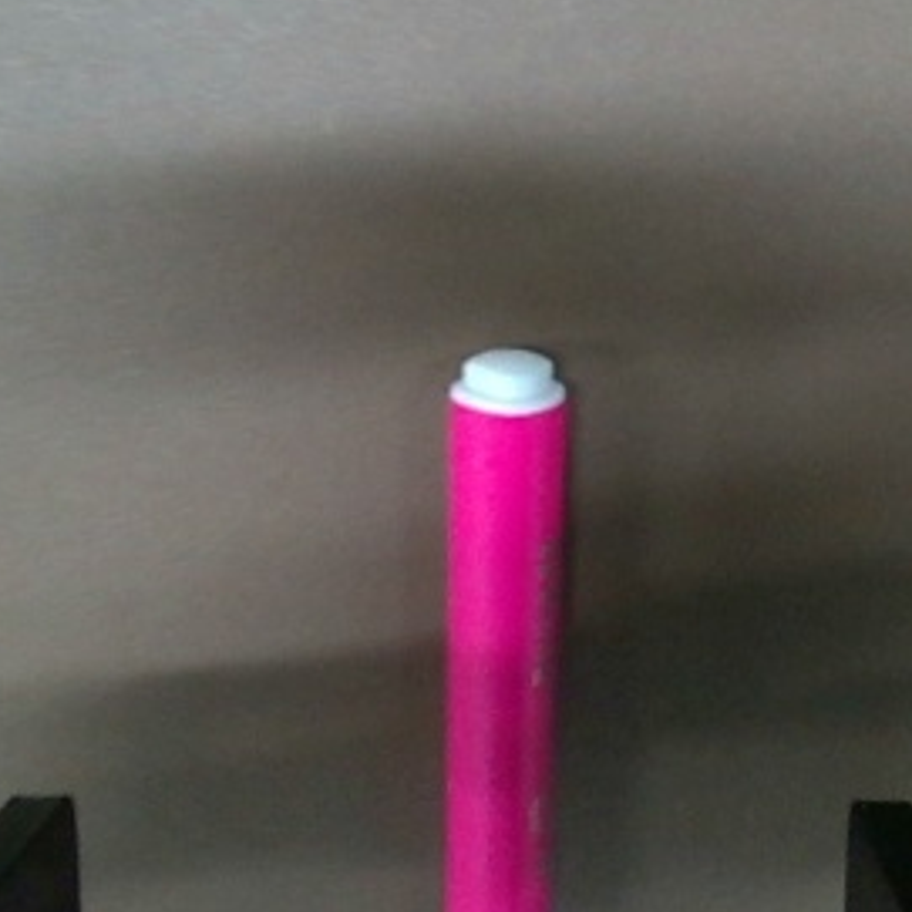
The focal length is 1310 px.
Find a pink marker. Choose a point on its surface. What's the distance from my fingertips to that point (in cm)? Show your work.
Where the fingertips would meet: pixel (467, 830), depth ≈ 16.4 cm
Pink marker: pixel (506, 405), depth ≈ 16.5 cm
Ahead = object depth - fingertip depth = 16.5 - 16.4 = 0.1 cm
Right of the fingertips ≈ 0.5 cm
Down from the fingertips ≈ -5.4 cm
Distance = √(ahead² + right² + down²) = √(0.1² + 0.5² + (-5.4)²) = 5.4 cm
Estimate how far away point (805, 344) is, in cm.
17.8
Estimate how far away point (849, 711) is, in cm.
19.5
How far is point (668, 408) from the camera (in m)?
0.179
